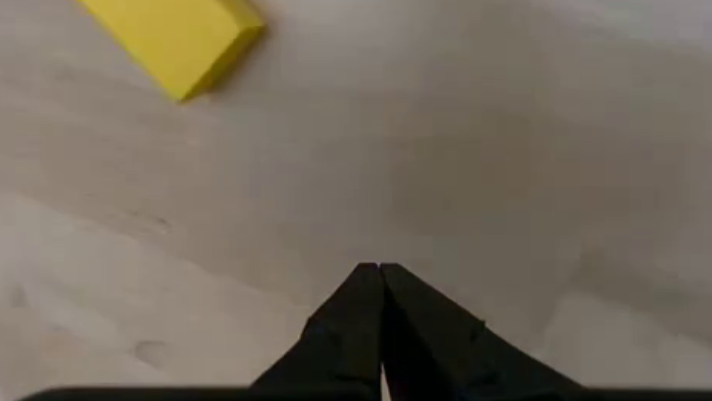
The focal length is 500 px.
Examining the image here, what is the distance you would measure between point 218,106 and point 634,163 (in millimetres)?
105

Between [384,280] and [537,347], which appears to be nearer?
[384,280]

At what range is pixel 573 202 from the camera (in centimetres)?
12.5

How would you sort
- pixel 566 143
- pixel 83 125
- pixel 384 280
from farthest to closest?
pixel 83 125
pixel 566 143
pixel 384 280

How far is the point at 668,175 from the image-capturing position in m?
0.12

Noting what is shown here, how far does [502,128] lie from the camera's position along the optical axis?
0.398ft

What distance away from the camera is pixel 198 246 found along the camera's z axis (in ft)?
0.49

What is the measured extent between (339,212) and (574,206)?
0.197 feet

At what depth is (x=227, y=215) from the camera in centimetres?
14.4

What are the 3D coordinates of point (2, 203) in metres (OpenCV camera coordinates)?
(-0.117, 0.001, 0.158)

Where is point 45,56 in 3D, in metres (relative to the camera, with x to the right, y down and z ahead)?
(-0.088, -0.041, 0.136)

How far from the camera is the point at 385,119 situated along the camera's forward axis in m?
0.12

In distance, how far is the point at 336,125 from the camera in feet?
0.42

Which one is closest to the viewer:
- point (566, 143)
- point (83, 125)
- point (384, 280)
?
point (384, 280)

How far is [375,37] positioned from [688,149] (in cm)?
7.7

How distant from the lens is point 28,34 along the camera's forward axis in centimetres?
13.4

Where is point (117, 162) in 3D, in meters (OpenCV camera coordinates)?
(-0.071, -0.011, 0.144)

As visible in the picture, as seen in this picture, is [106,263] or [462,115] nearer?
[462,115]

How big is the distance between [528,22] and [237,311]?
0.12 meters

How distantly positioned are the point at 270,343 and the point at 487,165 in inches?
3.46

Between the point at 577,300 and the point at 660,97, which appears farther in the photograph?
the point at 577,300

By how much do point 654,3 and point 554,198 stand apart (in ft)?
0.16

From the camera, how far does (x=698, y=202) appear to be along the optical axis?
0.12m
